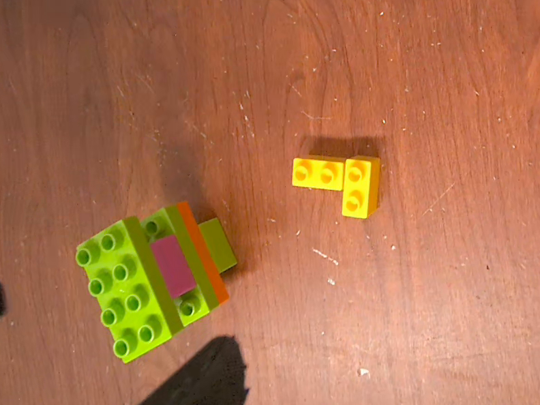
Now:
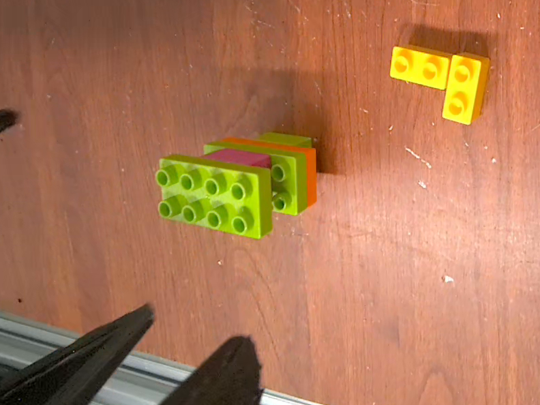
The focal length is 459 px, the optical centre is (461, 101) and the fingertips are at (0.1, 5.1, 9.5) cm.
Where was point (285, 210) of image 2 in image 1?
[194, 315]
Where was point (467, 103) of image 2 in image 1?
[362, 199]
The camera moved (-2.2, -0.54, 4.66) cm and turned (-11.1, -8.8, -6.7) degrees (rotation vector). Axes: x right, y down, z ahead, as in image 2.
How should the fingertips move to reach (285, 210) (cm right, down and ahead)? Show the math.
Same point in image 1: (194, 315)
Lens distortion: small, but non-square pixels can throw off triangulation
Depth ≈ 26.2 cm
Right of the camera ≈ -10.1 cm
Down from the camera ≈ 5.8 cm
From the fingertips = (right, down, depth) - fingertips = (-10.1, 5.8, 26.2) - (0.1, 5.1, 9.5) = (-10.2, 0.7, 16.7) cm
Would the fingertips close on that exact spot? no
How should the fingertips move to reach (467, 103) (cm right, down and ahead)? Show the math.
Same point in image 1: (362, 199)
Lens distortion: small
With the camera's turn undone = (362, 199) rotated by (11.1, 8.8, 6.7) degrees = (430, 100)
Shift in x = 430 - 467 = -37 px
Pixels from centre = 430 - 461 = -31 px
Depth = (focal length * move right - pixels from centre * move ahead) / shift = (459 * (-2.2) - (-31) * 4.66) / (-37) = (-1009.8 - (-144.46)) / (-37) = -865.34 / (-37) = 23.4 cm
Right of the camera = (x - centre x) * depth / focal length = (467 - 461) * 23.4 / 459 = 0.3 cm
Down from the camera = (y - centre y) * depth / focal length = (103 - 101) * 23.4 / 459 = 0.1 cm
From the fingertips = (right, down, depth) - fingertips = (0.3, 0.1, 23.4) - (0.1, 5.1, 9.5) = (0.2, -5.0, 13.9) cm
Would the fingertips close on that exact spot? no
